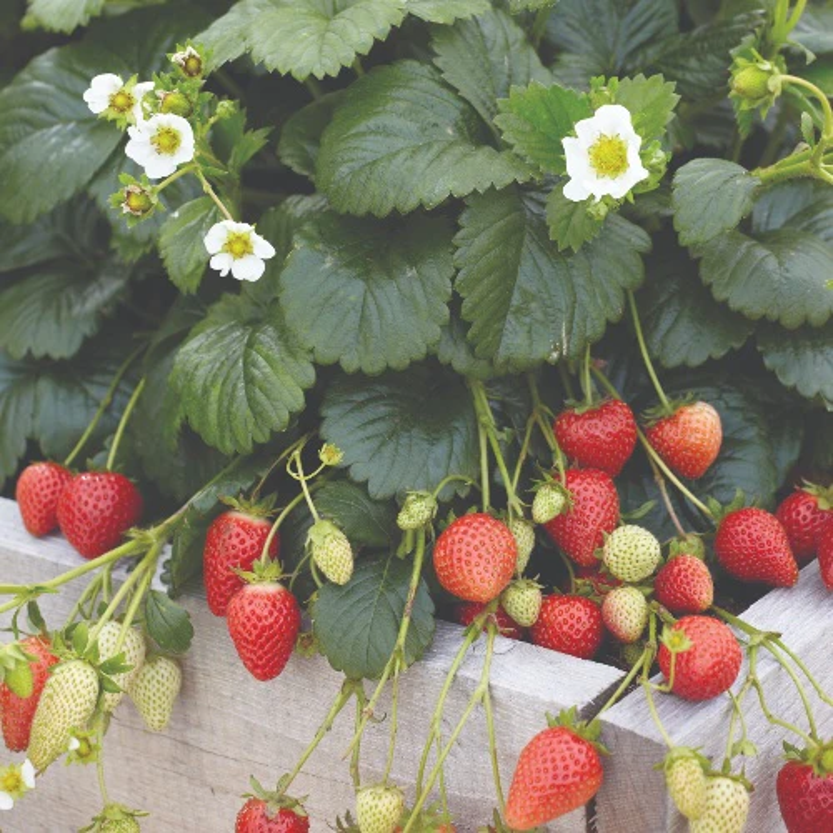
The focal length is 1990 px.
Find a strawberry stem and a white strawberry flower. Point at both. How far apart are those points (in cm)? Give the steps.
Strawberry stem: pixel (102, 407), depth ≈ 81.9 cm
White strawberry flower: pixel (603, 155), depth ≈ 66.0 cm
Offset in the image plane ≈ 20.8 cm
Depth offset = 81.9 - 66.0 = 15.9 cm
Distance = sqrt(offset in the image plane^2 + depth offset^2) = sqrt(20.8^2 + 15.9^2) = 26.2 cm
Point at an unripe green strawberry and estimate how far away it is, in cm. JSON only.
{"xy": [62, 710], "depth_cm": 63.0}
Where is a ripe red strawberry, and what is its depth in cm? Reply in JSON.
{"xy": [232, 553], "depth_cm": 68.7}
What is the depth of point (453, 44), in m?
0.735
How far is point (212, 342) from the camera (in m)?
0.721
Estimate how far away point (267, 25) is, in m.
0.714
